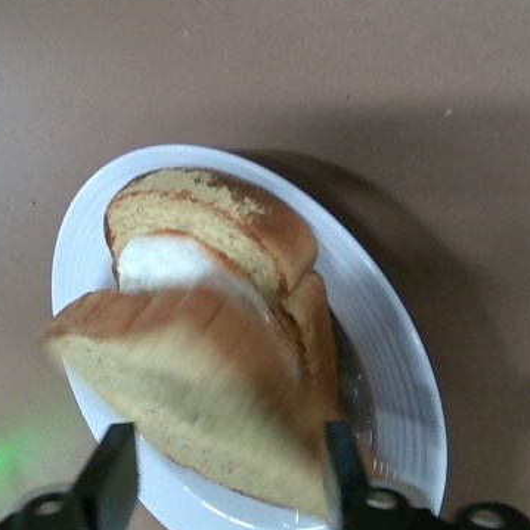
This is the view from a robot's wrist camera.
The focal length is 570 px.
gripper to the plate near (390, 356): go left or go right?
Right!
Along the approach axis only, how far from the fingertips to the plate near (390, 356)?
Looks like 4.0 cm.
